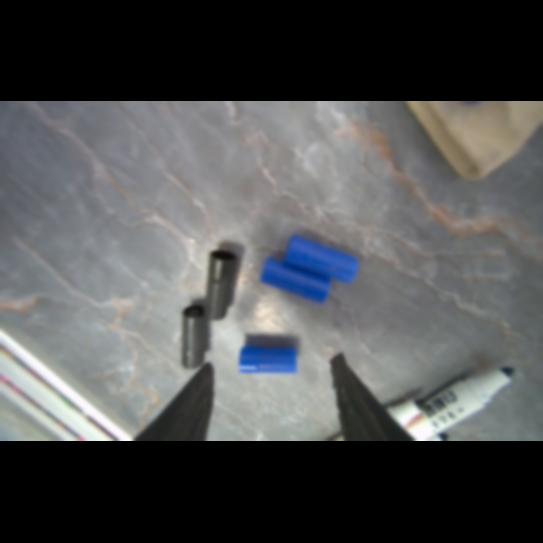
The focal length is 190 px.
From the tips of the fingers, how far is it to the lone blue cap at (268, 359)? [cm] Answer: 2
